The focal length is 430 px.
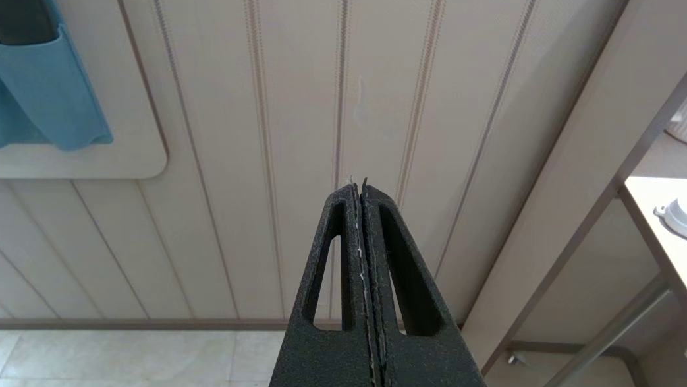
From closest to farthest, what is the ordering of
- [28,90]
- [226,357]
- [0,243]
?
1. [28,90]
2. [0,243]
3. [226,357]

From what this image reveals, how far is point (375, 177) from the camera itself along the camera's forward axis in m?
0.771

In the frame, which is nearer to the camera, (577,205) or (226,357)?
(577,205)

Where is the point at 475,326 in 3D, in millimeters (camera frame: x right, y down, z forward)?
(312, 316, 1030)

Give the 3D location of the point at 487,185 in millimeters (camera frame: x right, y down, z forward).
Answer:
(257, -13, 790)

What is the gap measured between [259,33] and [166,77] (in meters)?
0.154

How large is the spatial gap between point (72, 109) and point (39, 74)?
2.48 inches

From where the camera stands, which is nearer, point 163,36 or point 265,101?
point 163,36

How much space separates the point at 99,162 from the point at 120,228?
0.182 meters

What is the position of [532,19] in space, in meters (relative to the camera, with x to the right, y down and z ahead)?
(0.245, -0.226, 0.585)

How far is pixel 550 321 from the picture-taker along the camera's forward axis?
1052 millimetres

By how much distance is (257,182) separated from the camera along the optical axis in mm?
767

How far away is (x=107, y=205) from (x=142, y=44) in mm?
346

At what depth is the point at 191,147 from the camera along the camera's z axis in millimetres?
702

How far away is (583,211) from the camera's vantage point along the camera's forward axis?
59.6 cm

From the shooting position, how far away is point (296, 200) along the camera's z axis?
2.626 feet

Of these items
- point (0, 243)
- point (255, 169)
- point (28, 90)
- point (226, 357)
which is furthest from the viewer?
point (226, 357)

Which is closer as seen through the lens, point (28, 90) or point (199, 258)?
point (28, 90)

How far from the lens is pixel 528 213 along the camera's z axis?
2.576 ft

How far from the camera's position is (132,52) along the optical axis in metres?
0.571

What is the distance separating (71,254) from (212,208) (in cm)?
35.6

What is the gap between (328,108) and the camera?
0.666 m

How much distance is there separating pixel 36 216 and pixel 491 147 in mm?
846
